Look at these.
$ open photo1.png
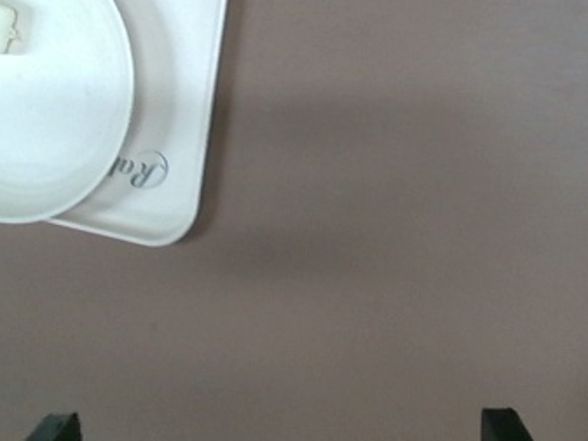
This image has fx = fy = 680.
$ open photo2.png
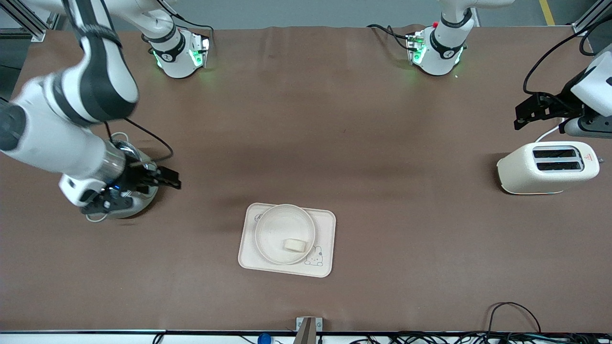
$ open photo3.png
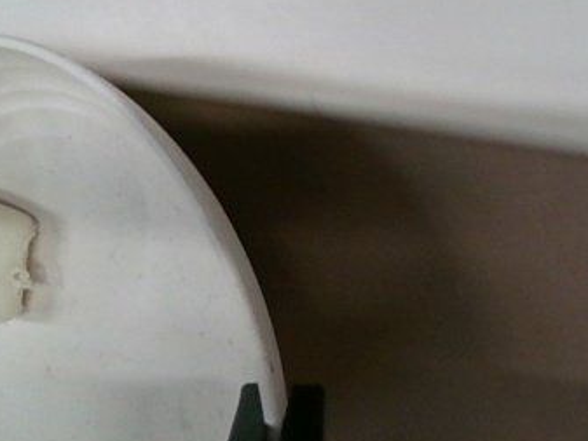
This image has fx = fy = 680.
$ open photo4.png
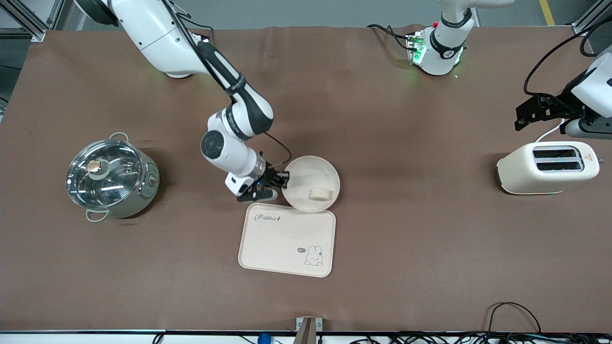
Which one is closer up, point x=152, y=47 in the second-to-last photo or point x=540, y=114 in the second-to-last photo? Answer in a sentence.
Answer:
The nearer to the camera, of point x=152, y=47 in the second-to-last photo and point x=540, y=114 in the second-to-last photo, is point x=540, y=114 in the second-to-last photo.
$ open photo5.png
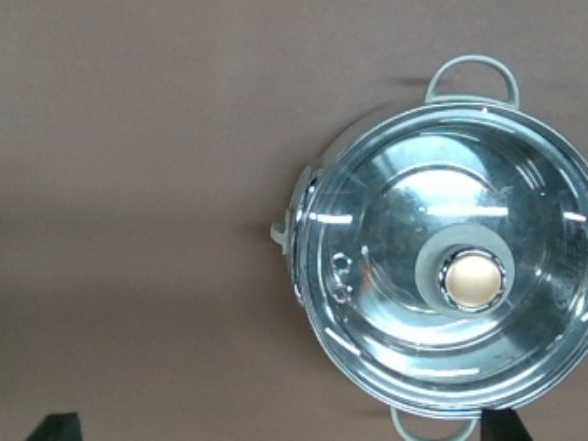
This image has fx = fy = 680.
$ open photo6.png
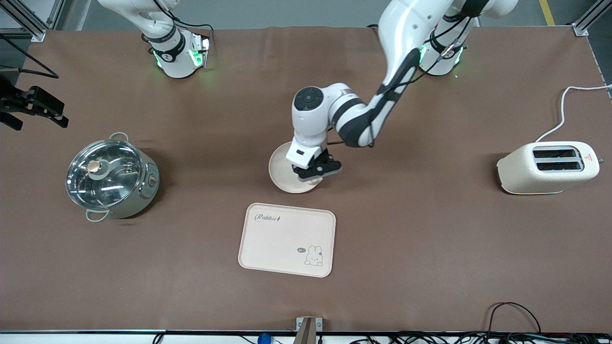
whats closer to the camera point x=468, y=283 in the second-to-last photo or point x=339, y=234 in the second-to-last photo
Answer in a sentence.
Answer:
In the depth comparison of point x=468, y=283 in the second-to-last photo and point x=339, y=234 in the second-to-last photo, the closer one is point x=468, y=283 in the second-to-last photo.
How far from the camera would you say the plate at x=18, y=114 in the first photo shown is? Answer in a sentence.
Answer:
From where the picture was taken, the plate at x=18, y=114 in the first photo shown is about 486 millimetres away.
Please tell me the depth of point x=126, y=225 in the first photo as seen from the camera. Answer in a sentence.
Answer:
The camera is separated from point x=126, y=225 in the first photo by 480 millimetres.
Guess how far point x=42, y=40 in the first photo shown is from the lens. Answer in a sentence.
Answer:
The distance between the lens and point x=42, y=40 in the first photo shown is 470 millimetres.
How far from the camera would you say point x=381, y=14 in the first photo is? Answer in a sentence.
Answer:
Point x=381, y=14 in the first photo is at a depth of 407 millimetres.
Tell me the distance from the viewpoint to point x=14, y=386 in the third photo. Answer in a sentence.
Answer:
The distance from the camera to point x=14, y=386 in the third photo comes out to 217 millimetres.
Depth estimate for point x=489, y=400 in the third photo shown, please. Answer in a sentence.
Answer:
As far as I can tell, point x=489, y=400 in the third photo shown is 185 millimetres from the camera.
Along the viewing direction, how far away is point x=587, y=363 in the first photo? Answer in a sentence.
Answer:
Point x=587, y=363 in the first photo has a depth from the camera of 418 millimetres.
